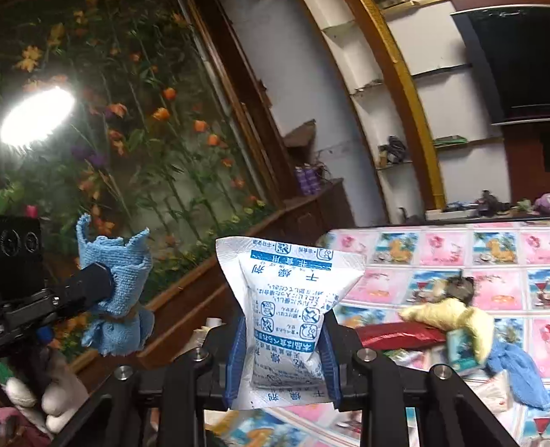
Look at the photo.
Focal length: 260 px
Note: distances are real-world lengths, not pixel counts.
Pixel (437, 375) from pixel (438, 80), distance? 1746 mm
depth of pixel (304, 157) 2034 mm
So how far is pixel (407, 205) from pixel (273, 41)? 1704 mm
How far away does pixel (136, 80) sit from the point where this was shot? 1134 mm
how far is it pixel (136, 80) to pixel (304, 157) 1383 mm
Camera-wise, pixel (438, 80) or pixel (407, 205), which is closer? pixel (438, 80)
From where this photo was taken, how far away is pixel (273, 41)? 1778 mm
